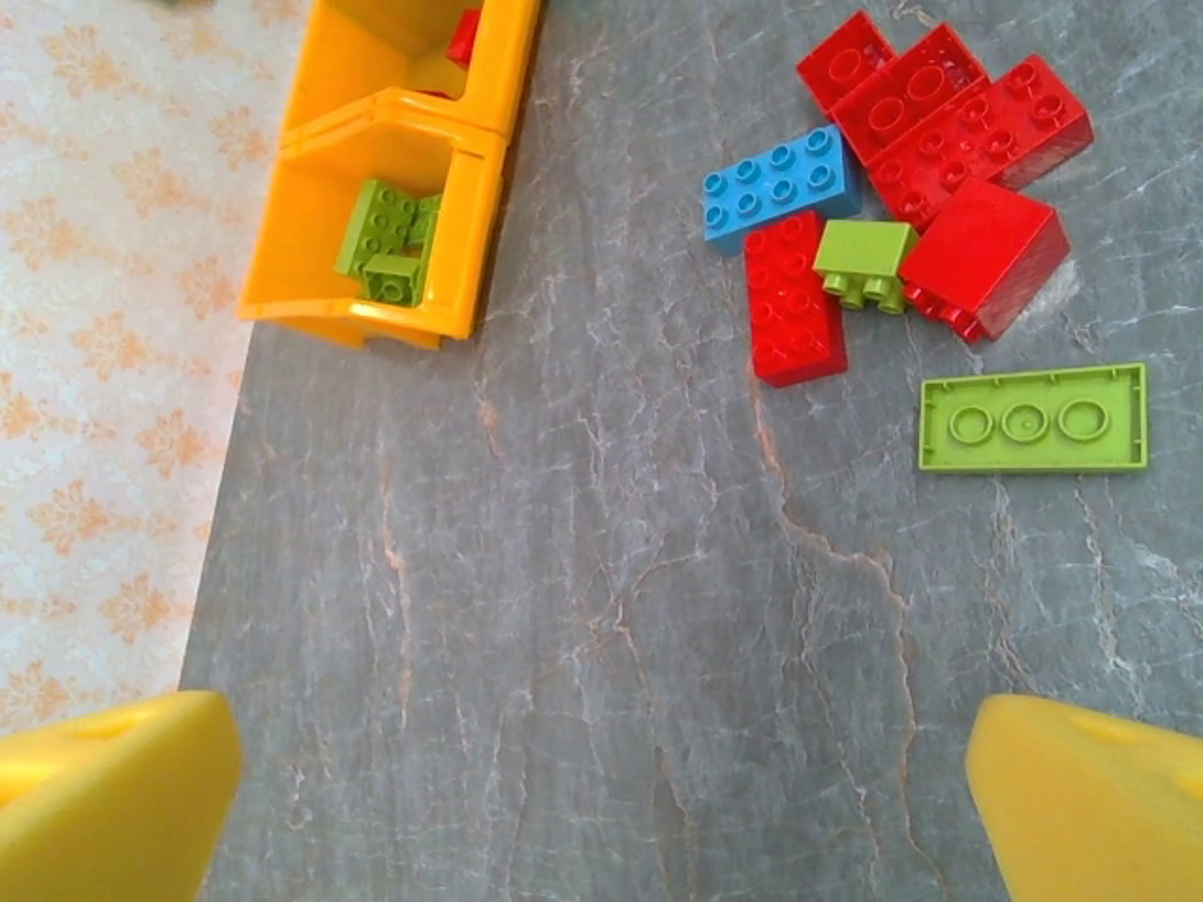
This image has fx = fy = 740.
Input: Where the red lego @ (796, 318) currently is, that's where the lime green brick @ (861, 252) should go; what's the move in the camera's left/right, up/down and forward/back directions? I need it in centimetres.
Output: left: 1.6 cm, then down: 1.9 cm, then forward: 2.6 cm
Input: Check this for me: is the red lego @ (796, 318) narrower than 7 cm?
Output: yes
